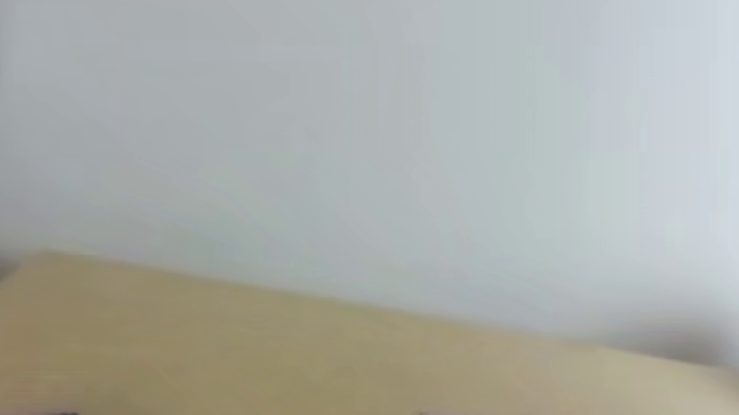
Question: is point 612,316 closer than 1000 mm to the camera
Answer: yes

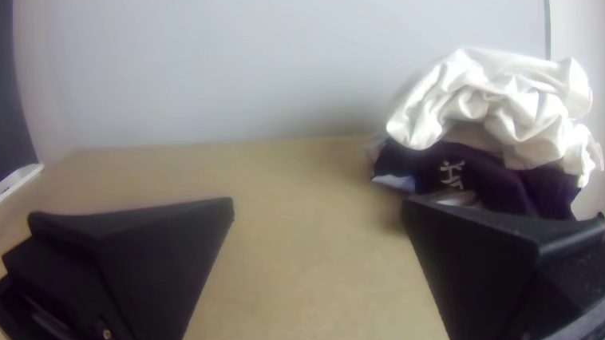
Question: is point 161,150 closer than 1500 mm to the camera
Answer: yes

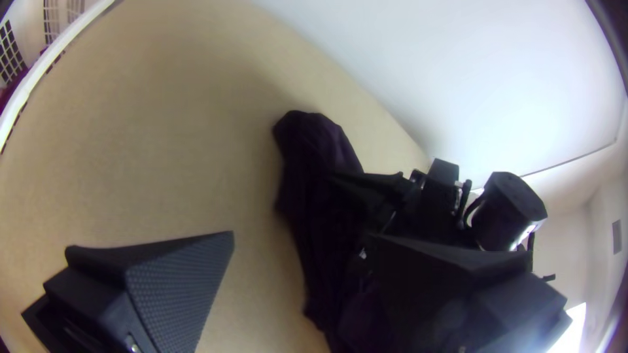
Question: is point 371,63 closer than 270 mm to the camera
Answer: no

